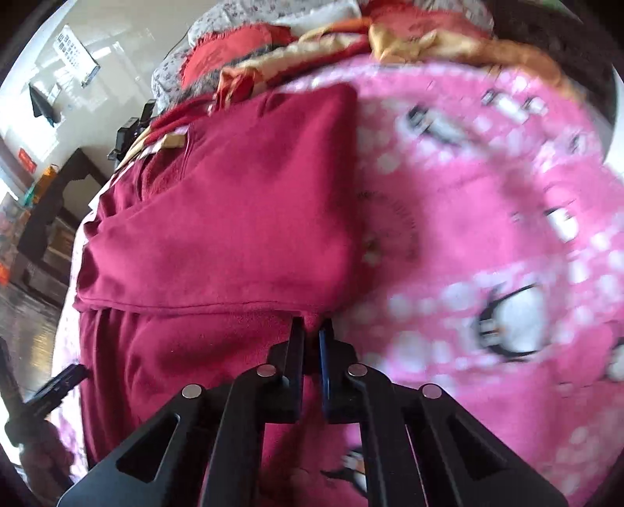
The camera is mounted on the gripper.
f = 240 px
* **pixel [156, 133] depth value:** 0.27 meters
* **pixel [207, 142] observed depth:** 0.19 meters
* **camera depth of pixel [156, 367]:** 0.14 meters
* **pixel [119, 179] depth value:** 0.25 meters
